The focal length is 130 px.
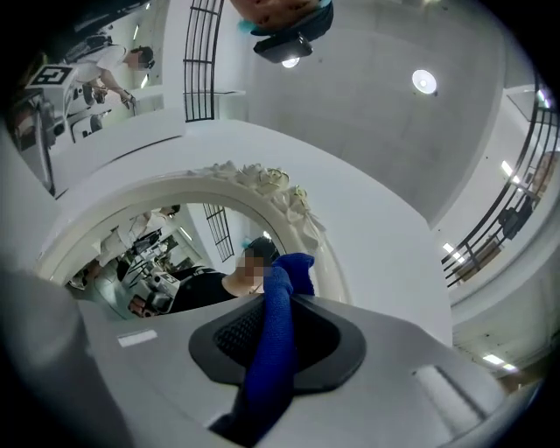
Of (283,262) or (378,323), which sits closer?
(378,323)

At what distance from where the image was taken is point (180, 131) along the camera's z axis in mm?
808

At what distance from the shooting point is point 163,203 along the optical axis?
0.251 m

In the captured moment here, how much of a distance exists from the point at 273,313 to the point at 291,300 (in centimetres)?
1.8

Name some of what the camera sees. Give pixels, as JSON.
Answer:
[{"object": "mirror", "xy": [174, 255]}, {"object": "cloth", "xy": [271, 350]}]

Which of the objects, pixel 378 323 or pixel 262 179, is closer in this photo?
pixel 378 323

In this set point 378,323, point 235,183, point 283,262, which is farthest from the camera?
point 235,183

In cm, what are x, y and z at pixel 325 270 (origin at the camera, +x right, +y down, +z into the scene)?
(4.7, 4.5, 12.7)

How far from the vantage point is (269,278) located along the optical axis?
0.341 feet

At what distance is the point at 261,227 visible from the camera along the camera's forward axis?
0.232 meters

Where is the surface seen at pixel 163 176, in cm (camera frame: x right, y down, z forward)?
(-26.8, -11.6, 23.4)

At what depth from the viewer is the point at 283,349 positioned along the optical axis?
2.50 inches

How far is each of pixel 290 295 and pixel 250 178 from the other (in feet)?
0.677

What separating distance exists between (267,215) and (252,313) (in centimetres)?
15.5

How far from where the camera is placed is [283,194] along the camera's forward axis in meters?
0.203

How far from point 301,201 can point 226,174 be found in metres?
0.165

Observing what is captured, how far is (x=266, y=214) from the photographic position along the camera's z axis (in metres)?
0.212

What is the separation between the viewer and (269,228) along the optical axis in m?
0.210
